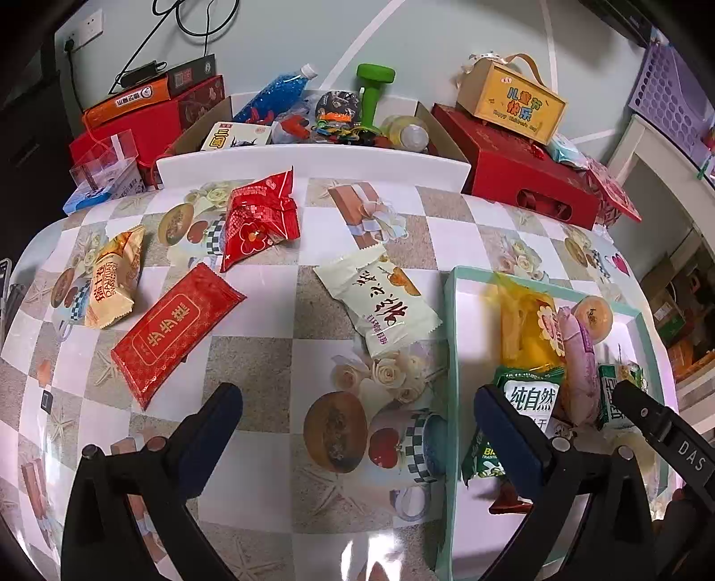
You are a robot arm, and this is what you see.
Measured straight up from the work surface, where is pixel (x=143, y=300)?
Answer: 0.0 centimeters
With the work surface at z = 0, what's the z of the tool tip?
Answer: 4.8 centimeters
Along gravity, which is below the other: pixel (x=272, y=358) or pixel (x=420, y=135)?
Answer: pixel (x=272, y=358)
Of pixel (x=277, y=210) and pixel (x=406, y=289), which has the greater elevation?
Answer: pixel (x=277, y=210)
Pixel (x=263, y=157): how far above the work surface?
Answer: 2.4 centimeters
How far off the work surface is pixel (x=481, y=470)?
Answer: 3.1 centimeters
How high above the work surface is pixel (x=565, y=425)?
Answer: 3.1 centimeters
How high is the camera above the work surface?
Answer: 17.7 centimeters
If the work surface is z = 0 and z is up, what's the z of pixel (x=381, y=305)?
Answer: 1.8 centimeters
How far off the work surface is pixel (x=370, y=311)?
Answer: 1.7 centimeters
